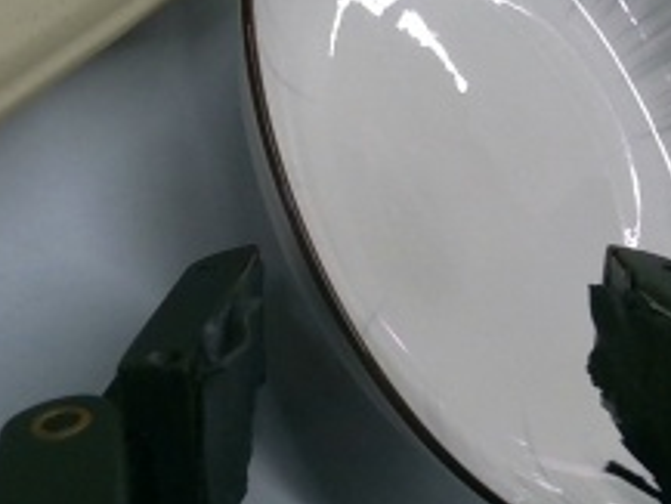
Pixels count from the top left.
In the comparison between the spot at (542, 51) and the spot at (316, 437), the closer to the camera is the spot at (316, 437).
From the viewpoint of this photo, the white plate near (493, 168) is 176 mm away.
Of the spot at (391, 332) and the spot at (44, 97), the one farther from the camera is the spot at (391, 332).
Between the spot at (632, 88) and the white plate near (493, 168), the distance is 72 mm.
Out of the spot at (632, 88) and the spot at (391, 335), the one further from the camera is the spot at (632, 88).
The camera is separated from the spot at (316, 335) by 136 mm.
